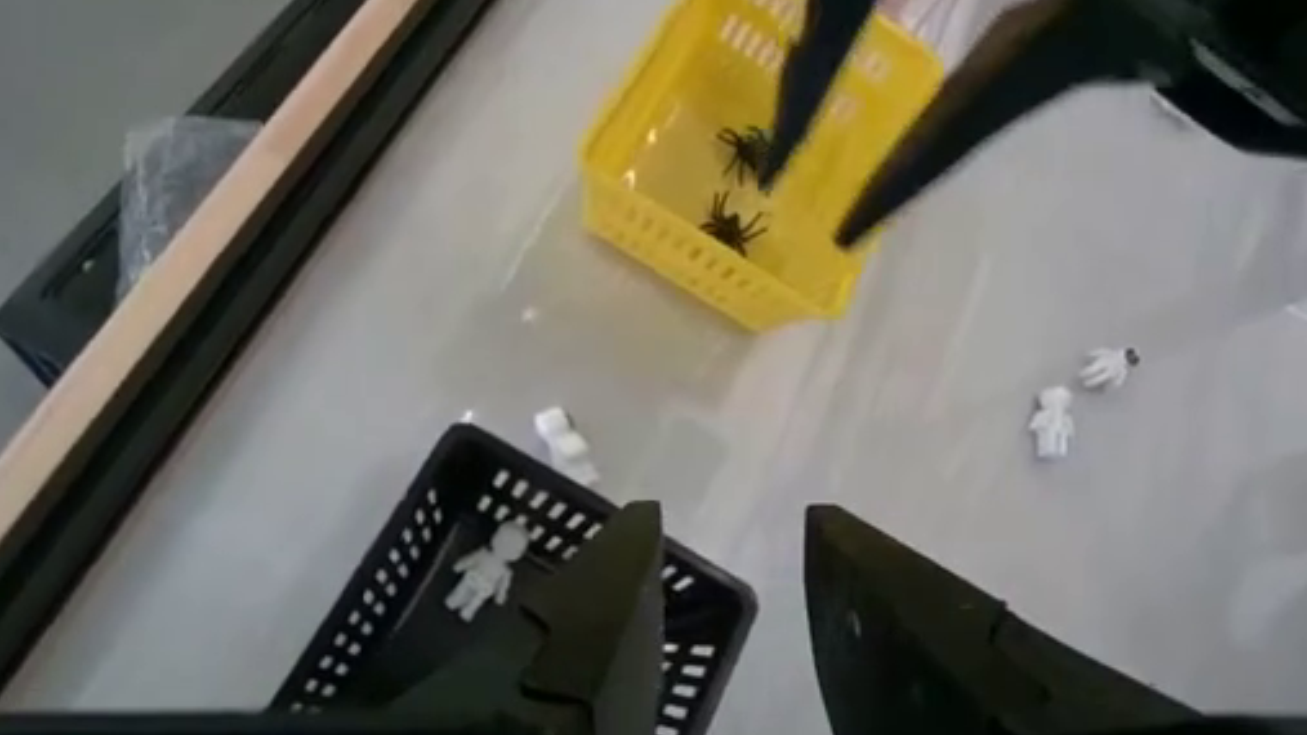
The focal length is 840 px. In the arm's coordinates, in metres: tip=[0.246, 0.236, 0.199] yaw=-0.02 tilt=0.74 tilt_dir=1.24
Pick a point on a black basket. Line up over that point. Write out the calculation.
Black basket: pixel (387, 635)
Spot straight below the gripper: (537, 642)
Gap right in the picture ≈ -0.050 m
Gap up in the picture ≈ 0.000 m
Picture right, in the arm's axes = (cos(yaw), sin(yaw)) = (cos(-0.02), sin(-0.02)) = (1.000, -0.020)
Picture up, in the arm's axes = (-sin(yaw), cos(yaw)) = (0.020, 1.000)
Move = gap right × picture right + gap up × picture up = -0.050 × (1.000, -0.020) + 0.000 × (0.020, 1.000) = (-0.050, 0.001) m
New position = tip + move = (0.246, 0.236) + (-0.050, 0.001) = (0.196, 0.237) m
Length of the move = √((-0.050)² + 0.001²) = 0.050 m
Lined up before the move (within 0.02 m)? 0.050 ≥ 0.02, so no
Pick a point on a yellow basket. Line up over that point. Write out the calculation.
Yellow basket: pixel (697, 88)
Spot straight below the gripper: (537, 642)
Gap right in the picture ≈ 0.060 m
Gap up in the picture ≈ 0.245 m
Picture right, in the arm's axes = (cos(yaw), sin(yaw)) = (cos(-0.02), sin(-0.02)) = (1.000, -0.020)
Picture up, in the arm's axes = (-sin(yaw), cos(yaw)) = (0.020, 1.000)
Move = gap right × picture right + gap up × picture up = 0.060 × (1.000, -0.020) + 0.245 × (0.020, 1.000) = (0.065, 0.244) m
New position = tip + move = (0.246, 0.236) + (0.065, 0.244) = (0.311, 0.480) m
Length of the move = √(0.065² + 0.244²) = 0.253 m
Lined up before the move (within 0.02 m)? 0.253 ≥ 0.02, so no
